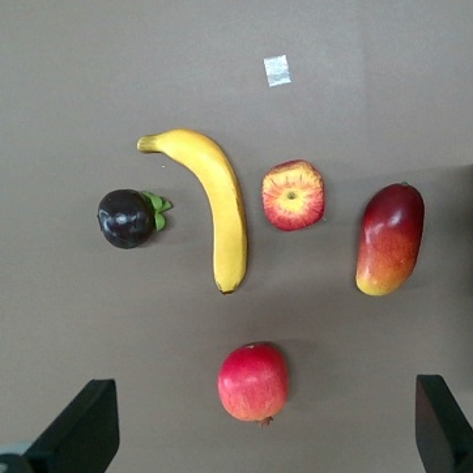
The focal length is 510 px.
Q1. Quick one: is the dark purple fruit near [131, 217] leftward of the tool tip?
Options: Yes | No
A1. Yes

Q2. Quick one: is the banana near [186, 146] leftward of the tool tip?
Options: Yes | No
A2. Yes

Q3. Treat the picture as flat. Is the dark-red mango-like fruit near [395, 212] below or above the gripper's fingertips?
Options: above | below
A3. above

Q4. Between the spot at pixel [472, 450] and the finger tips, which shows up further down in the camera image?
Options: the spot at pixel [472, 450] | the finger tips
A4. the spot at pixel [472, 450]

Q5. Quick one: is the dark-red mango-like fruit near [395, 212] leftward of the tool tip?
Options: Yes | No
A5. No

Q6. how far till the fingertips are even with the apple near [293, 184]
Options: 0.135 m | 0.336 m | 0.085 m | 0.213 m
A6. 0.336 m

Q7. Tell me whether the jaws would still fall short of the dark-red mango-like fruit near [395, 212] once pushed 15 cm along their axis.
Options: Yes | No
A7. Yes

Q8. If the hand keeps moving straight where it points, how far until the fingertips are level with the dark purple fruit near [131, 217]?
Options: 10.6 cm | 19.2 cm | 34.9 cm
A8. 34.9 cm

